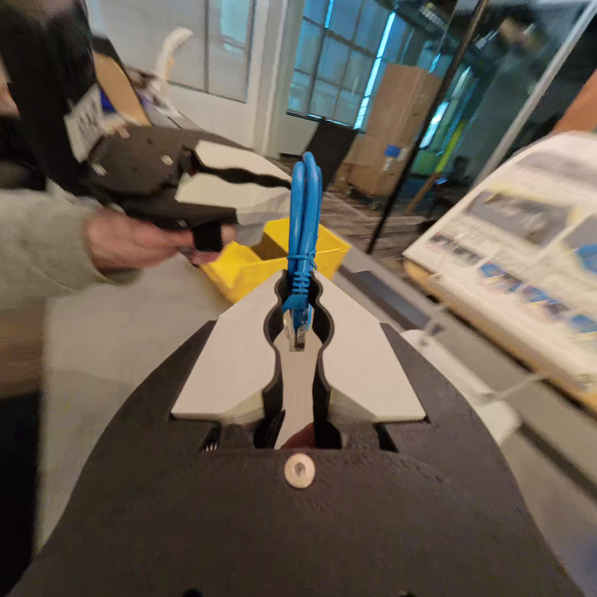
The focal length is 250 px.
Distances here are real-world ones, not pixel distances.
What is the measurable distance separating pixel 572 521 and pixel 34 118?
65.5 centimetres

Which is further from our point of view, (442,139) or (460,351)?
(442,139)

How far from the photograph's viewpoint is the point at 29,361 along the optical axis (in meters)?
0.984

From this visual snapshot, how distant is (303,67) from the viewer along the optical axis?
4665 millimetres

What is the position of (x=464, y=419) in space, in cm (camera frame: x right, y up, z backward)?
(4.2, -3.0, -6.3)

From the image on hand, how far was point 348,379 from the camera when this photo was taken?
0.239ft

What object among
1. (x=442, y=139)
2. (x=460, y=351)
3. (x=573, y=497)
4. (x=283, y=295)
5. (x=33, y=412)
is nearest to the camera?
(x=283, y=295)

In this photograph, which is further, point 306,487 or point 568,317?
point 568,317

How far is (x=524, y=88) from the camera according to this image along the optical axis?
3437 mm

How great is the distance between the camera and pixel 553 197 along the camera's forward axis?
368 mm

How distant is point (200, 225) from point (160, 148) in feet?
0.201

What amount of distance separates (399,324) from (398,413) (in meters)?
0.542

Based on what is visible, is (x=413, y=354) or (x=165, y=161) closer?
(x=413, y=354)

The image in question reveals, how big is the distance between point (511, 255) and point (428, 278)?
113 mm

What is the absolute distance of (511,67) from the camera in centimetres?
353.3

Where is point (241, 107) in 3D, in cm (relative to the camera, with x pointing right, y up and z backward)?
(-101.3, 345.8, -456.5)

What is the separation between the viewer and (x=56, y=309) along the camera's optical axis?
381 millimetres

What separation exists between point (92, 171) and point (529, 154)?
1.987 ft

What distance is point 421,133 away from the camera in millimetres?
1595

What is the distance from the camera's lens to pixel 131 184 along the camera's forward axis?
164 mm

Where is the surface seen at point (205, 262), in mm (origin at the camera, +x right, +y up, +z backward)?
(-93, 36, -252)

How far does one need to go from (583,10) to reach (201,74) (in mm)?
4784

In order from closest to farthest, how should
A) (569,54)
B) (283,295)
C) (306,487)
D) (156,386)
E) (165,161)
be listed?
1. (306,487)
2. (156,386)
3. (283,295)
4. (165,161)
5. (569,54)
